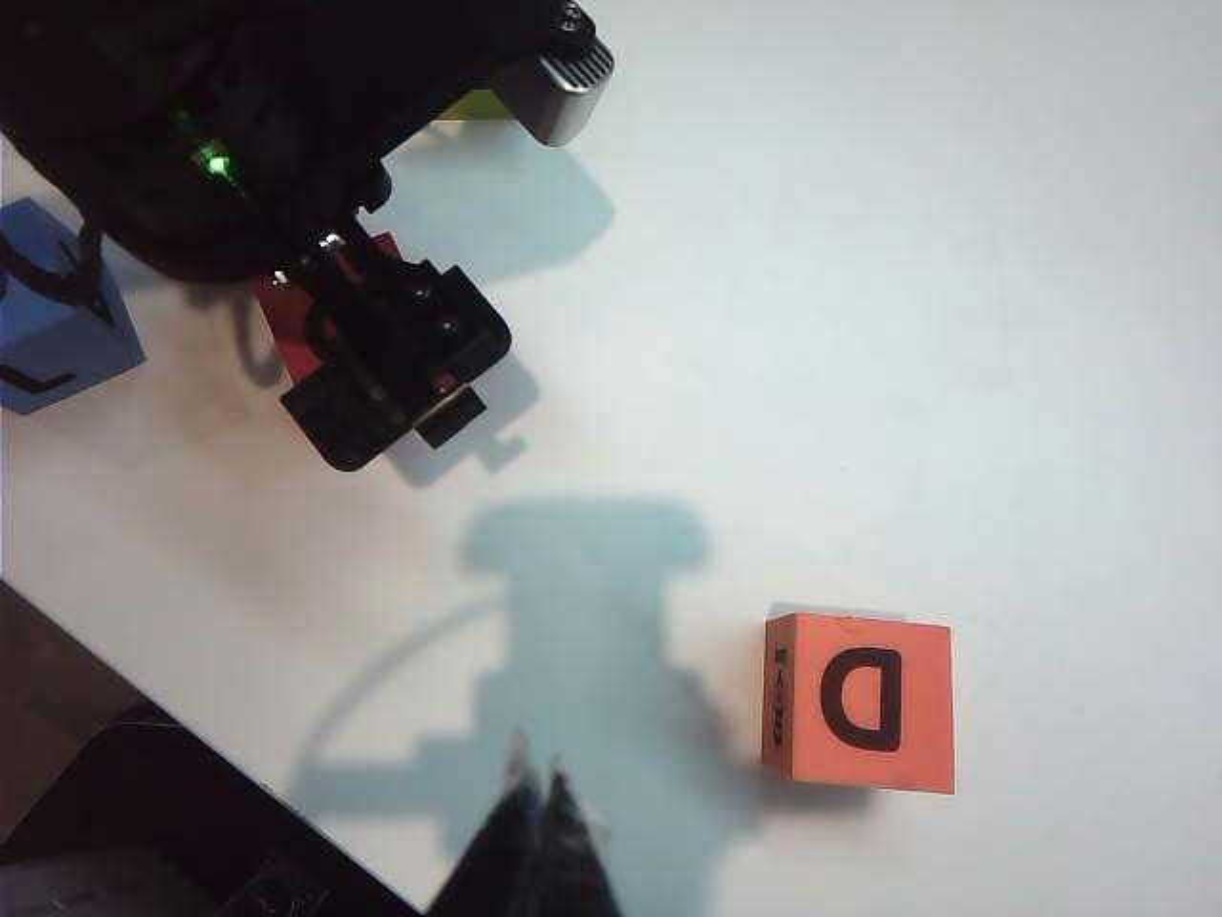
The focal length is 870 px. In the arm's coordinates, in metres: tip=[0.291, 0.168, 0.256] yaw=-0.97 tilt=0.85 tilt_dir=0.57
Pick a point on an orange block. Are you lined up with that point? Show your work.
Orange block: at (860, 692)
Spot straight below the gripper: (580, 743)
Gap right in the picture ≈ 0.088 m
Gap up in the picture ≈ 0.019 m
Picture right, in the arm's axes = (cos(yaw), sin(yaw)) = (cos(-0.97), sin(-0.97)) = (0.565, -0.825)
Picture up, in the arm's axes = (-sin(yaw), cos(yaw)) = (0.825, 0.565)
Move = gap right · picture right + gap up · picture up = 0.088 · (0.565, -0.825) + 0.019 · (0.825, 0.565) = (0.065, -0.062) m
New position = tip + move = (0.291, 0.168) + (0.065, -0.062) = (0.356, 0.106) m
Length of the move = √(0.065² + (-0.062)²) = 0.090 m
Lined up (within 0.02 m)? 0.090 ≥ 0.02, so no
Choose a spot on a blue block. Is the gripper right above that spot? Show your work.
Blue block: at (52, 342)
Spot straight below the gripper: (580, 743)
Gap right in the picture ≈ -0.188 m
Gap up in the picture ≈ 0.130 m
Picture right, in the arm's axes = (cos(yaw), sin(yaw)) = (cos(-0.97), sin(-0.97)) = (0.565, -0.825)
Picture up, in the arm's axes = (-sin(yaw), cos(yaw)) = (0.825, 0.565)
Move = gap right · picture right + gap up · picture up = -0.188 · (0.565, -0.825) + 0.130 · (0.825, 0.565) = (0.001, 0.229) m
New position = tip + move = (0.291, 0.168) + (0.001, 0.229) = (0.292, 0.397) m
Length of the move = √(0.001² + 0.229²) = 0.229 m
Lined up (within 0.02 m)? 0.229 ≥ 0.02, so no
